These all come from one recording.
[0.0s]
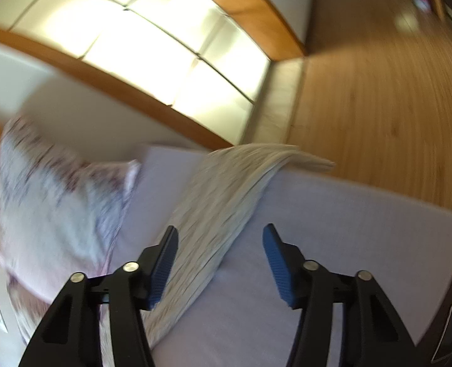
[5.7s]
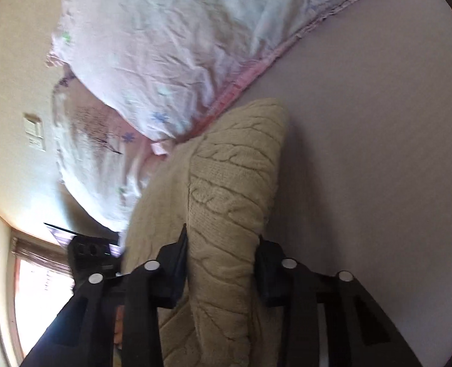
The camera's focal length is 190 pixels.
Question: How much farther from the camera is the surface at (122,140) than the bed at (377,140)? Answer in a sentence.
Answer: The additional distance from the camera to the surface at (122,140), beyond the bed at (377,140), is 0.229 metres.

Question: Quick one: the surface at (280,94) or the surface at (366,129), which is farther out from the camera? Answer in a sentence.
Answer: Given the surface at (366,129) and the surface at (280,94), the farther one from the lens is the surface at (280,94).

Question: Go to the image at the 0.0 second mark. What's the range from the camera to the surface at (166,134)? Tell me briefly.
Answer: The surface at (166,134) sits 0.546 metres from the camera.

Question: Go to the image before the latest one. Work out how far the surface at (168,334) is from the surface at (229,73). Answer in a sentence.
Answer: The distance from the surface at (168,334) to the surface at (229,73) is 1.217 metres.

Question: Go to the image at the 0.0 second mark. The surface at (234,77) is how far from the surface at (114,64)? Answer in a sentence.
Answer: In the real scene, the surface at (114,64) and the surface at (234,77) are separated by 0.716 metres, point to point.

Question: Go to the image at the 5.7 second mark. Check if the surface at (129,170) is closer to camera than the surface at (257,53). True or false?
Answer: false

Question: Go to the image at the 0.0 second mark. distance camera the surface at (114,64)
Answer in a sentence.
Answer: The surface at (114,64) appears at a camera distance of 0.608 metres.

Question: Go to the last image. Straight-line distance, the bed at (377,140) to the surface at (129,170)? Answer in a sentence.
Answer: The straight-line distance between the bed at (377,140) and the surface at (129,170) is 0.383 metres.

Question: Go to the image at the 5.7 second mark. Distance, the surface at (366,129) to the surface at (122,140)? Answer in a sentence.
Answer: The surface at (122,140) lies at a distance from the surface at (366,129) of about 0.359 metres.

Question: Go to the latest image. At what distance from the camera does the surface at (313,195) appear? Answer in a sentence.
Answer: The distance from the camera to the surface at (313,195) is 0.117 metres.

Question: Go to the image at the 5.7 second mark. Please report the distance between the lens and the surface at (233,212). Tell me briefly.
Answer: The surface at (233,212) is at a depth of 0.090 metres.

